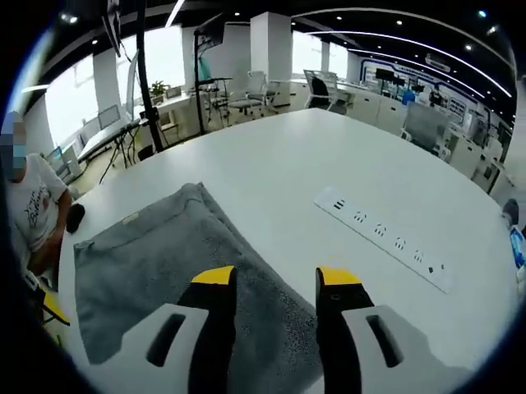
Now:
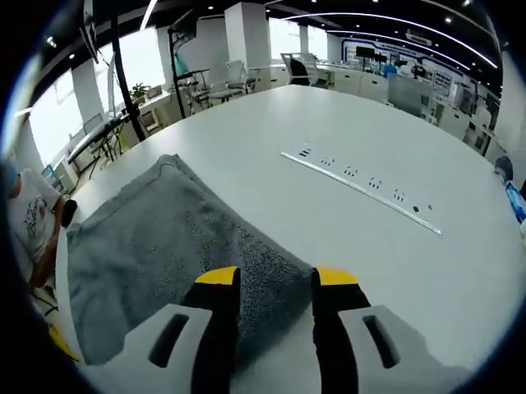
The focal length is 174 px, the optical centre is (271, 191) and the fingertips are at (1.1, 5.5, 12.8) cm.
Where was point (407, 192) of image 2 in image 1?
[425, 252]
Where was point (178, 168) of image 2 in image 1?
[205, 204]
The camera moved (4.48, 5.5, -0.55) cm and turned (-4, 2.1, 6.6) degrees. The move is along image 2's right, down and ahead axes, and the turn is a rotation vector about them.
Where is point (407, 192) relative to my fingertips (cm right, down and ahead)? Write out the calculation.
In image 1: (425, 252)
Lens distortion: too large to triangulate
Depth by eye ≈ 20.4 cm
Right of the camera ≈ 20.4 cm
Down from the camera ≈ 0.2 cm
From the fingertips = (right, down, depth) - fingertips = (20.4, 0.2, 20.4) - (1.1, 5.5, 12.8) = (19.3, -5.3, 7.6) cm
Would closing now pinch that exact spot? no
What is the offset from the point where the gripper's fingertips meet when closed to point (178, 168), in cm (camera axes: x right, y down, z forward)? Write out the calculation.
In image 1: (205, 204)
Lens distortion: too large to triangulate
Depth by eye ≈ 28.5 cm
Right of the camera ≈ -17.2 cm
Down from the camera ≈ -4.1 cm
From the fingertips = (right, down, depth) - fingertips = (-17.2, -4.1, 28.5) - (1.1, 5.5, 12.8) = (-18.3, -9.6, 15.7) cm
Would closing now pinch that exact spot? no
